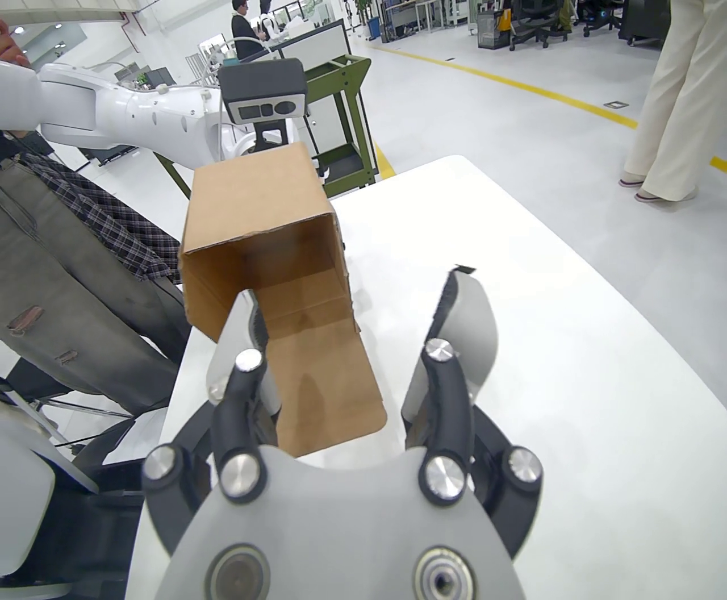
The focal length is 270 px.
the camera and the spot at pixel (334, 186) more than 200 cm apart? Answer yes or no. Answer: No
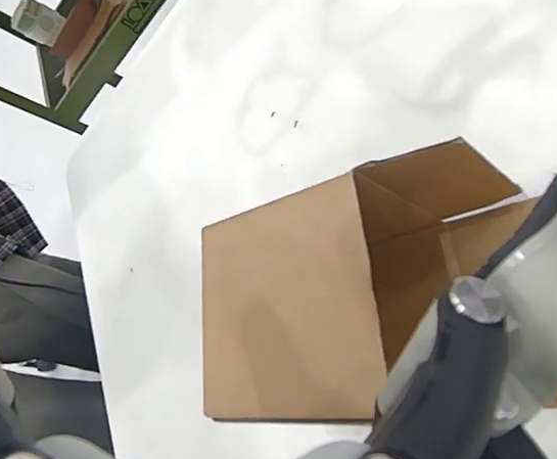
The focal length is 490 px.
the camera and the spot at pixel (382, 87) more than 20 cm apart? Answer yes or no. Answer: Yes
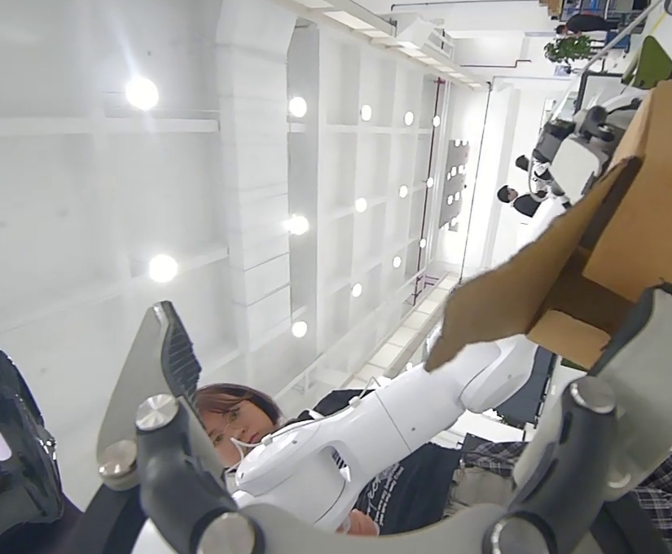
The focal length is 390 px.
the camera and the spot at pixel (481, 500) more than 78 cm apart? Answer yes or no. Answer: No
